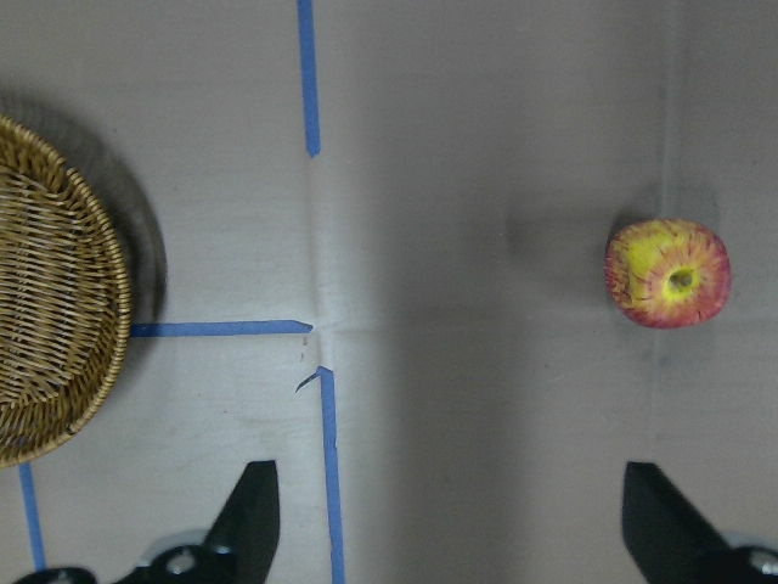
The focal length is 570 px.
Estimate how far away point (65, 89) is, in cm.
37.6
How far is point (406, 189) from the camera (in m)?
0.39
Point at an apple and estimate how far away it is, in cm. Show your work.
Pixel: (669, 274)
Edges: (668, 219), (668, 327)
Size in the image = 327 − 219 = 108 px
Actual size ≈ 6.6 cm
Depth = focal length × actual size / size in the image = 570 × 6.6 / 108 = 34.8 cm
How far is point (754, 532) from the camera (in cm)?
43.3
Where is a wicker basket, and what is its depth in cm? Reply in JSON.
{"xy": [66, 303], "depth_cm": 39.9}
